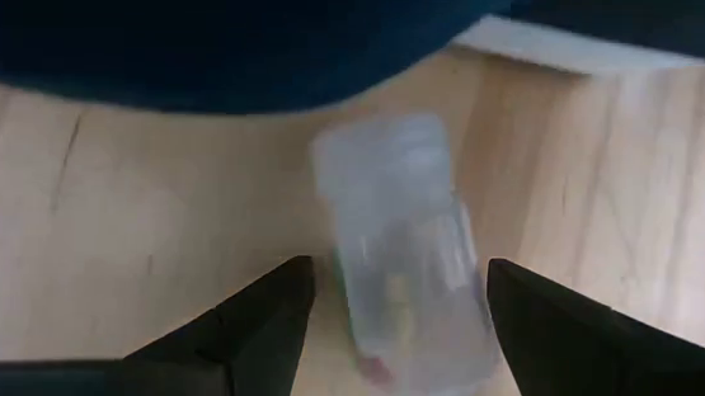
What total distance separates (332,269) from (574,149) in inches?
3.49

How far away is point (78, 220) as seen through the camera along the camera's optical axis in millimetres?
95

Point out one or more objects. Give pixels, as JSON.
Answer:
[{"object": "small clear plastic vial", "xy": [405, 264]}]

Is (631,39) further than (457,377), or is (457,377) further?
(457,377)

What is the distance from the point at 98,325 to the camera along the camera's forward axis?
96mm

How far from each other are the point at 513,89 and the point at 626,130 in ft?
0.153

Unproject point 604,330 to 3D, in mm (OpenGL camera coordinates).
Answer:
(41, -22, -65)

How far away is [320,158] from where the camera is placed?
0.110m

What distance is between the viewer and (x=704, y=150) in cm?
14.6

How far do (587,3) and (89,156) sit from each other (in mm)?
113

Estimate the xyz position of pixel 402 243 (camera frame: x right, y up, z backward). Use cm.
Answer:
(1.4, -1.2, -11.2)

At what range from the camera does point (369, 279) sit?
11.0 centimetres

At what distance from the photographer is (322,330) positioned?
0.108 meters

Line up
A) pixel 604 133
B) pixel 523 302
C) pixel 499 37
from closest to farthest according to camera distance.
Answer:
pixel 523 302, pixel 499 37, pixel 604 133

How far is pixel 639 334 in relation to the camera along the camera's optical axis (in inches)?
2.49

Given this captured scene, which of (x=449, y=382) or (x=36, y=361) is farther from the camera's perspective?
(x=449, y=382)

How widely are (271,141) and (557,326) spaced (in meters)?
0.078

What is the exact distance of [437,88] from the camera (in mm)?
121
